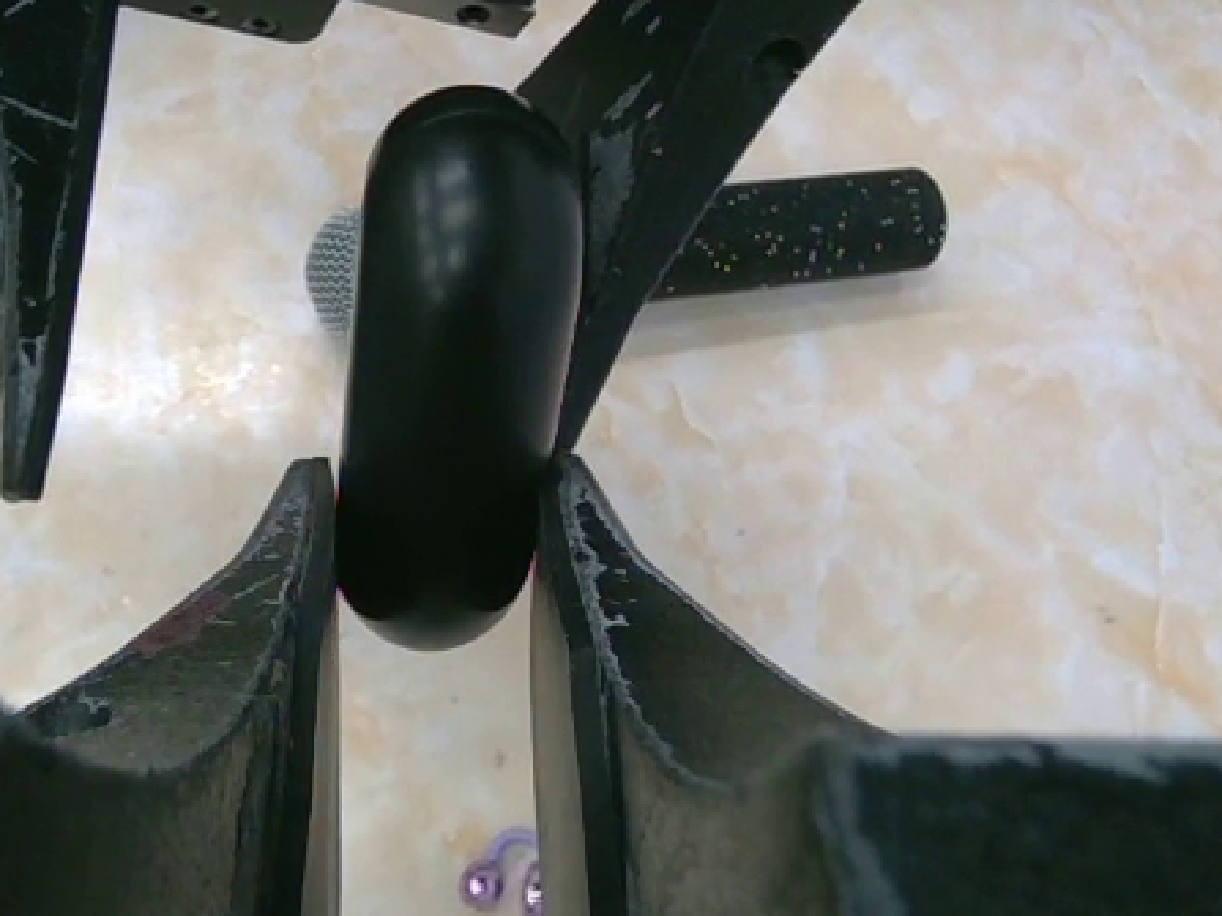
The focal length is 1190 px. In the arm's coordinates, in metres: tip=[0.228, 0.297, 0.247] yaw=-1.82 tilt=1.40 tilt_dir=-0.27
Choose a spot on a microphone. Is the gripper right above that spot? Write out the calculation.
Microphone: pixel (775, 228)
Going straight down, the gripper lands at: (453, 485)
Offset right in the image ≈ 0.141 m
Offset up in the image ≈ 0.185 m
Image right, in the arm's axes = (cos(yaw), sin(yaw)) = (cos(-1.82), sin(-1.82)) = (-0.247, -0.969)
Image up, in the arm's axes = (-sin(yaw), cos(yaw)) = (0.969, -0.247)
Move = offset right × image right + offset up × image up = 0.141 × (-0.247, -0.969) + 0.185 × (0.969, -0.247) = (0.144, -0.182) m
Target = tip + move = (0.228, 0.297) + (0.144, -0.182) = (0.372, 0.115) m
Distance to move = √(0.144² + (-0.182)²) = 0.232 m
Lined up (within 0.02 m)? 0.232 ≥ 0.02, so no
